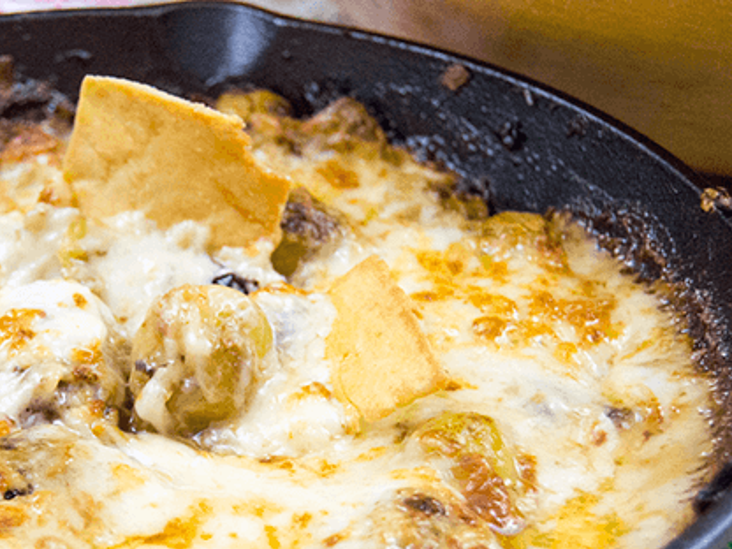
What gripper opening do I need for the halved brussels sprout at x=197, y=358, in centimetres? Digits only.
2.6
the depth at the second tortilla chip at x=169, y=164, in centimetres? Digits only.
35.9
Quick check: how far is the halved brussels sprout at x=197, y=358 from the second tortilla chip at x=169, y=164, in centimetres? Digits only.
6.0
